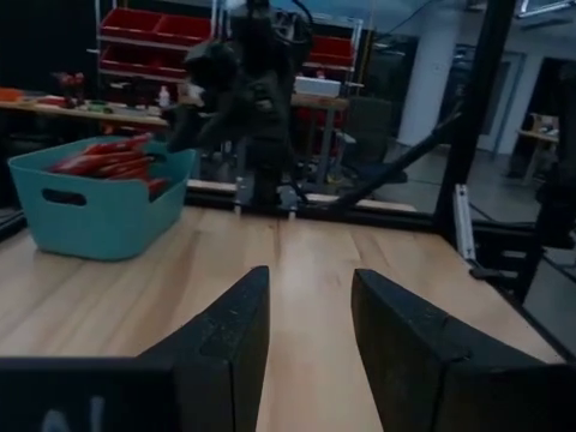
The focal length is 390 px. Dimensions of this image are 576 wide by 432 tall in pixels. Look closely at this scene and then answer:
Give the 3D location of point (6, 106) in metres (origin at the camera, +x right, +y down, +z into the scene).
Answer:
(-1.891, -0.739, 2.560)

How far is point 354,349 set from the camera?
41.2cm

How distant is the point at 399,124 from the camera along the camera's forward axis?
505.6 cm

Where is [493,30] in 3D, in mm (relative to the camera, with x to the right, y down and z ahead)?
(348, -313, 659)

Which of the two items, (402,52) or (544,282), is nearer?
(544,282)

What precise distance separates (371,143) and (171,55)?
1.892 meters

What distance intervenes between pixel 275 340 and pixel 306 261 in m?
0.202

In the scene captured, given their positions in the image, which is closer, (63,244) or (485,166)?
(63,244)

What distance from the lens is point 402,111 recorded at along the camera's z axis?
16.452ft

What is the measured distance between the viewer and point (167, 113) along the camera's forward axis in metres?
0.536

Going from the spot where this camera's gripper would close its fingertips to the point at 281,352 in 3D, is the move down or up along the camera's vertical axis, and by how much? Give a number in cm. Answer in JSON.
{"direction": "down", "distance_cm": 11.8}

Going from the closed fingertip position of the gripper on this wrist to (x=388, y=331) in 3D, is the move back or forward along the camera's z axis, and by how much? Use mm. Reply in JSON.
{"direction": "back", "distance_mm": 30}

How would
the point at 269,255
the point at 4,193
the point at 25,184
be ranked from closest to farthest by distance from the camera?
the point at 25,184, the point at 269,255, the point at 4,193

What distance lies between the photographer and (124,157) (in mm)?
583

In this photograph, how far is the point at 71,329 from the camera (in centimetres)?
38.0

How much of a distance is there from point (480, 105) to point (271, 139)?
0.380 meters

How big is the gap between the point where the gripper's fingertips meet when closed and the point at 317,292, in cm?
41.5

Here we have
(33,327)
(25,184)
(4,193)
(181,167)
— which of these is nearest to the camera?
(33,327)

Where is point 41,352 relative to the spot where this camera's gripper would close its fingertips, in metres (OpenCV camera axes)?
(-0.233, 0.104, 0.237)

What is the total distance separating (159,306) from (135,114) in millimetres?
2621

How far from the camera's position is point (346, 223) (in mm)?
780

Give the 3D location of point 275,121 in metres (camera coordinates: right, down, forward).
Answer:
(-0.016, -0.117, 0.485)

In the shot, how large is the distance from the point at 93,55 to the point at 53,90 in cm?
54.7

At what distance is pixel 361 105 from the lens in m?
3.196

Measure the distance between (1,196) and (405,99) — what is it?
440.7 centimetres

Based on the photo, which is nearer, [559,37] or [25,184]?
[25,184]

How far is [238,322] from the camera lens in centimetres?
7.2
